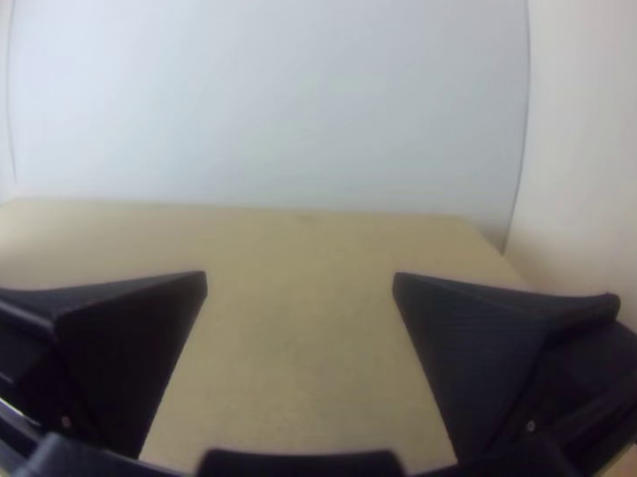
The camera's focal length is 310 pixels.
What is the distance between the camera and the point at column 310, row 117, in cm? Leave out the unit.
67
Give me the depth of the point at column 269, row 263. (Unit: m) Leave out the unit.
0.39
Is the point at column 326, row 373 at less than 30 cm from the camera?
yes
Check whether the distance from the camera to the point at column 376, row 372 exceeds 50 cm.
no
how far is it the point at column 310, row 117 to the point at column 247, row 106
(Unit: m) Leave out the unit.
0.15
